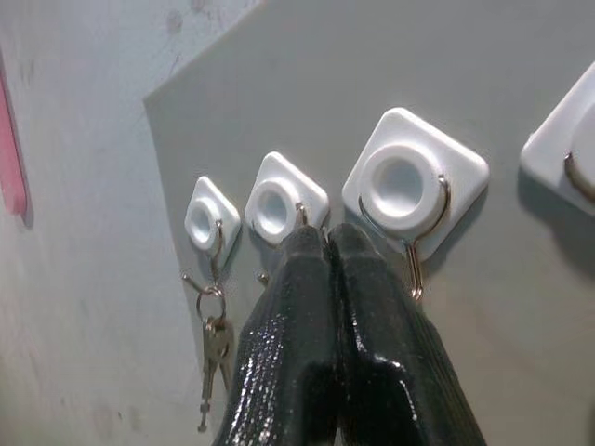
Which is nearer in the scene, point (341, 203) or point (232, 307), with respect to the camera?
point (341, 203)

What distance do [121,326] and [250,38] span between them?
321mm

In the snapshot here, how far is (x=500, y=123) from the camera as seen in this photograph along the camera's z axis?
10.7 centimetres

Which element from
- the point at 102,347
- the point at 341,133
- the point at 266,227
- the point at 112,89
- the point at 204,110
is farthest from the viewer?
the point at 102,347

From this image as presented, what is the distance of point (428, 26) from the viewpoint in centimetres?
11.8

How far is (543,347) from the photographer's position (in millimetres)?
108

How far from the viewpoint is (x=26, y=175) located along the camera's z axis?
20.65 inches

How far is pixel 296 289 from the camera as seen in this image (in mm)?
67

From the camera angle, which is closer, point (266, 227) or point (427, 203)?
point (427, 203)

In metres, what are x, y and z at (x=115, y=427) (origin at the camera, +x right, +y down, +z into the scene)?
(-0.211, 0.242, 0.434)

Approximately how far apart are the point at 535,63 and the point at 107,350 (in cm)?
46.5

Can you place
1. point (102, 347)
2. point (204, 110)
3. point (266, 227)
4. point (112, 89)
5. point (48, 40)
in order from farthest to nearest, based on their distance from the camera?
point (102, 347) > point (48, 40) > point (112, 89) > point (204, 110) > point (266, 227)

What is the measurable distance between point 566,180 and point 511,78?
1.25 inches

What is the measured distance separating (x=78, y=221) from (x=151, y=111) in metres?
0.222

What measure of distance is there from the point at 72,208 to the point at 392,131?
396 mm

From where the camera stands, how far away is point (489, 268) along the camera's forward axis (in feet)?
0.381

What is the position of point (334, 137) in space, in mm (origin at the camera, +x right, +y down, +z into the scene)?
(14, -32, 150)

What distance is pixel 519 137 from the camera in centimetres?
10.5

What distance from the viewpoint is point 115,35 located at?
0.267 meters

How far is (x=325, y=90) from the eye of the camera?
150 mm

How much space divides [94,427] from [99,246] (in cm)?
28.5

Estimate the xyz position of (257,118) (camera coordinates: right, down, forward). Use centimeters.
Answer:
(-2.0, -4.8, 18.0)

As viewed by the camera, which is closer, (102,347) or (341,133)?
(341,133)
